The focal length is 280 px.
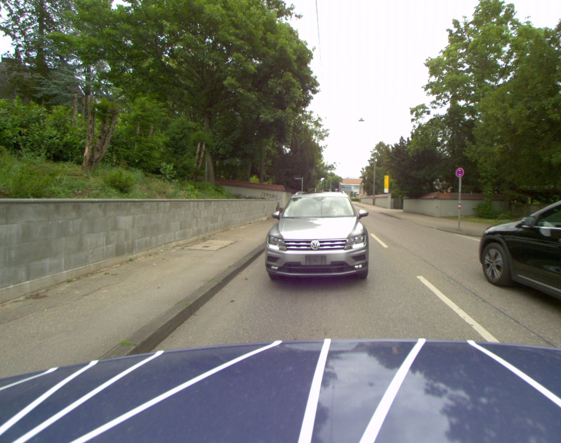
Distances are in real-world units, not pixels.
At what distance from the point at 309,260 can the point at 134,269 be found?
377 cm

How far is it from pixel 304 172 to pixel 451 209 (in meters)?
12.6

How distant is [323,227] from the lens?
535cm

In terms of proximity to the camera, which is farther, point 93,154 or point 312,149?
point 312,149

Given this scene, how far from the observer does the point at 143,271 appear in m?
6.02

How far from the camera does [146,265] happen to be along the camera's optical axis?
6538mm

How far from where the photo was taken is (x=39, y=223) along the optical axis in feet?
14.5

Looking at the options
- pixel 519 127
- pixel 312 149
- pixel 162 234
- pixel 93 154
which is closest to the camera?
pixel 162 234

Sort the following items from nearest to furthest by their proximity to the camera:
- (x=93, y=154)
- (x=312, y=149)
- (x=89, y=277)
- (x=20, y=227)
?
1. (x=20, y=227)
2. (x=89, y=277)
3. (x=93, y=154)
4. (x=312, y=149)

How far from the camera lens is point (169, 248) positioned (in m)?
7.57

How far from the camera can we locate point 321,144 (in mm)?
36303

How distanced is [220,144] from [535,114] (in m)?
17.0

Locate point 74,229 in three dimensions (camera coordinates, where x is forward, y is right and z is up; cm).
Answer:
(493, -306, -8)

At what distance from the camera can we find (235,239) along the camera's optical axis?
32.8 feet

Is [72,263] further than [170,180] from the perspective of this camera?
No

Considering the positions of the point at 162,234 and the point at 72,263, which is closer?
the point at 72,263

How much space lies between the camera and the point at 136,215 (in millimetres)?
6289

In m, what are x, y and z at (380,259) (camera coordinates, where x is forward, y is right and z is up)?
(6.94, 2.63, -0.98)

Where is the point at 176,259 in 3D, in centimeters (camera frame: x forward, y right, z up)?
(706, -229, -85)

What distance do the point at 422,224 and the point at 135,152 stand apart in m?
15.2

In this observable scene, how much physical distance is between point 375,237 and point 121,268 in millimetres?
8079

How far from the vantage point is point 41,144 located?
7.77 meters

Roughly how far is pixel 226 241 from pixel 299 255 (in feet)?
18.4
